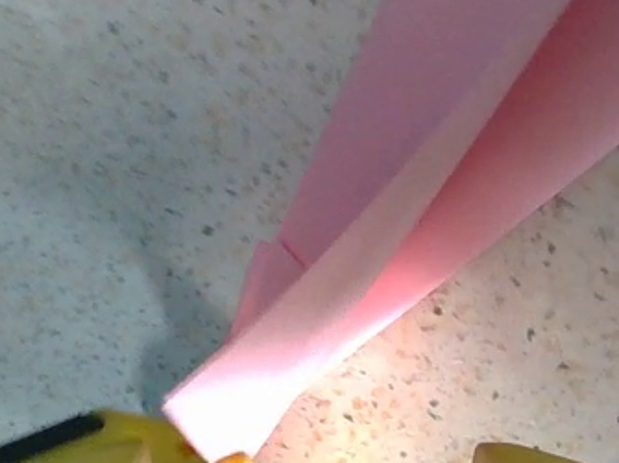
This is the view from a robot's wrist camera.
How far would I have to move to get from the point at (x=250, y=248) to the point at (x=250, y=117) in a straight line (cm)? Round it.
4
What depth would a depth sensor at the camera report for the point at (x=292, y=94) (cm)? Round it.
19
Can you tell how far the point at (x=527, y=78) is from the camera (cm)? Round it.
14
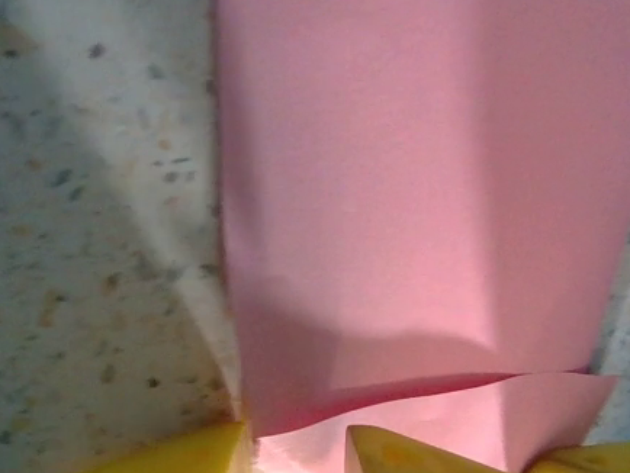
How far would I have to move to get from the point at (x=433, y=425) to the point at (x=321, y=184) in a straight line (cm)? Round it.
6
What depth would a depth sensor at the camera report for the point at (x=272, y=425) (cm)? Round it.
9
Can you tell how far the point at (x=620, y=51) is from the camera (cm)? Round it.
12
